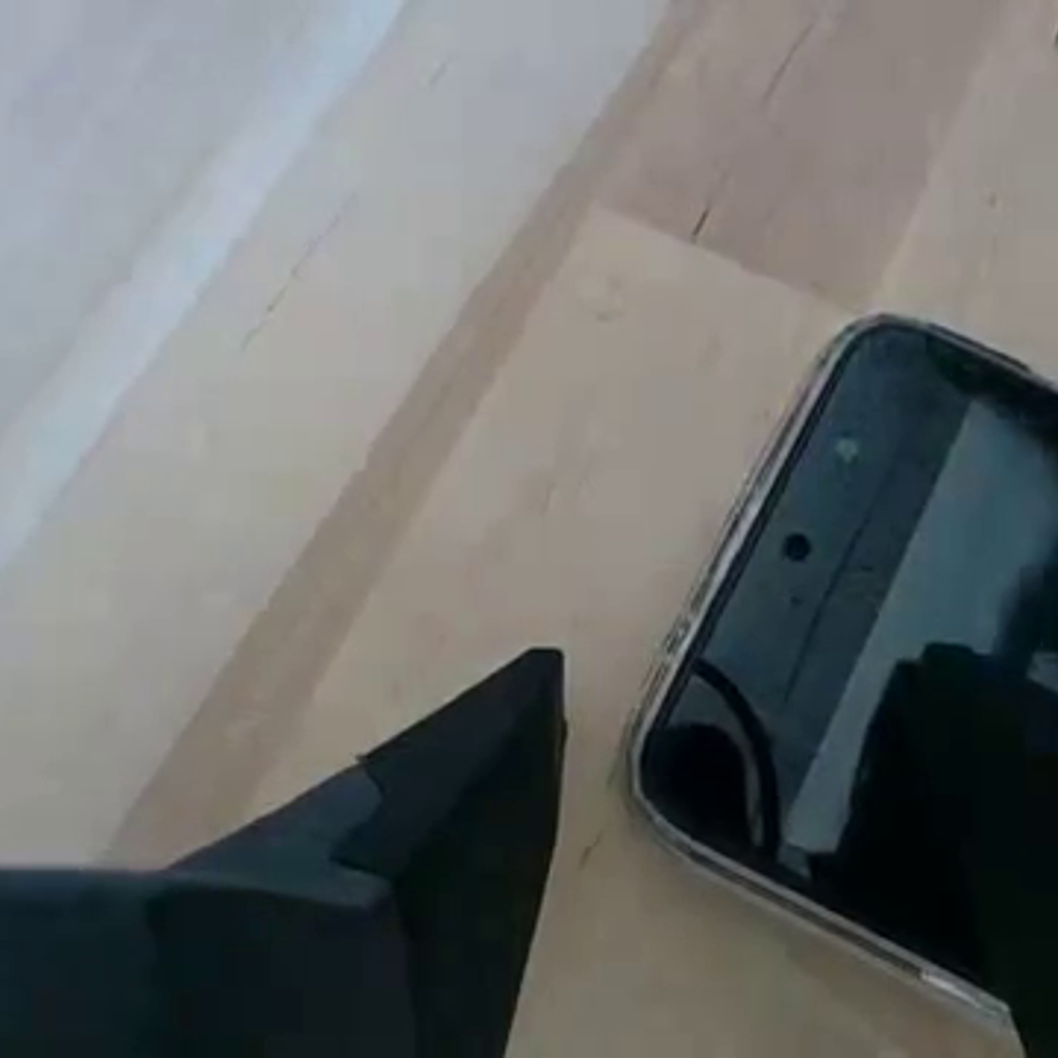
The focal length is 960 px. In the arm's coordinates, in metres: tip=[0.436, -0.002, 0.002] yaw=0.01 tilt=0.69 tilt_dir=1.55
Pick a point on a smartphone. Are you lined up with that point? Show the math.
Smartphone: pixel (938, 636)
Where the gripper would land if it went straight down: (740, 706)
Offset right in the image: about 0.022 m
Offset up in the image: about 0.007 m
Image right, in the arm's axes = (cos(yaw), sin(yaw)) = (cos(0.01), sin(0.01)) = (1.000, 0.010)
Image up, in the arm's axes = (-sin(yaw), cos(yaw)) = (-0.010, 1.000)
Move = offset right * image right + offset up * image up = 0.022 * (1.000, 0.010) + 0.007 * (-0.010, 1.000) = (0.022, 0.007) m
Target = tip + move = (0.436, -0.002) + (0.022, 0.007) = (0.458, 0.005) m
Distance to move = sqrt(0.022^2 + 0.007^2) = 0.023 m
Lined up (within 0.02 m)? 0.023 >= 0.02, so no
